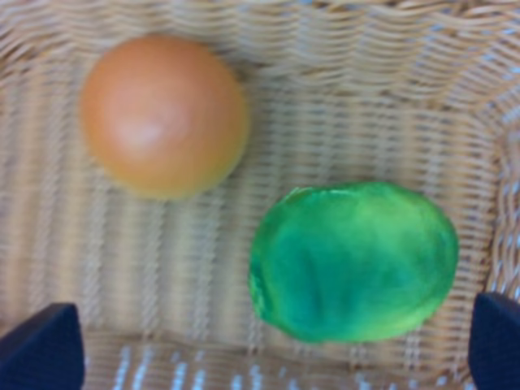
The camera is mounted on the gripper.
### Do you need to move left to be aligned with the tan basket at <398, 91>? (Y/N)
N

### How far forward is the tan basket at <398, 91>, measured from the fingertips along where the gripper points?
Still 0.125 m.

